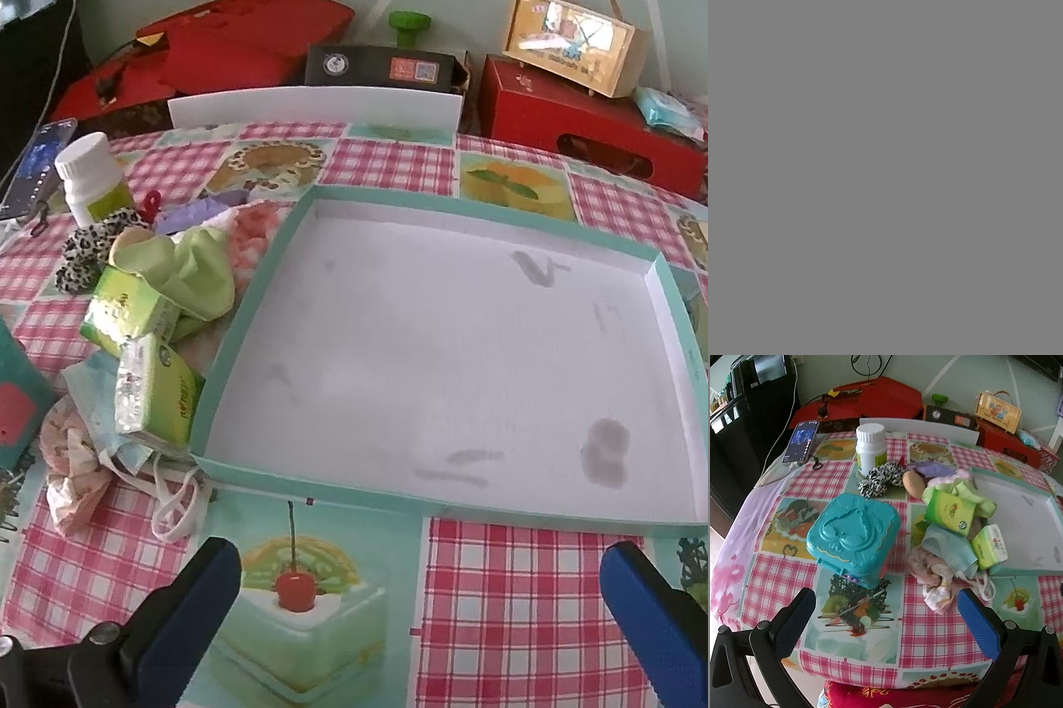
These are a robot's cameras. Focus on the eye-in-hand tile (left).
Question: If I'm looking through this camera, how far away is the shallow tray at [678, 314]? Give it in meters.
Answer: ~0.254 meters

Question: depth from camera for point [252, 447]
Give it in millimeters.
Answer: ~225 millimeters

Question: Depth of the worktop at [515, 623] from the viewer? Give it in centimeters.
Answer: ~16.3 centimeters

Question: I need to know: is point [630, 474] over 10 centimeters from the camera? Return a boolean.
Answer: True

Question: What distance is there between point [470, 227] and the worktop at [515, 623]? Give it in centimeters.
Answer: ~27.8 centimeters

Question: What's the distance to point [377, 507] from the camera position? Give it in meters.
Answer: ~0.202 meters

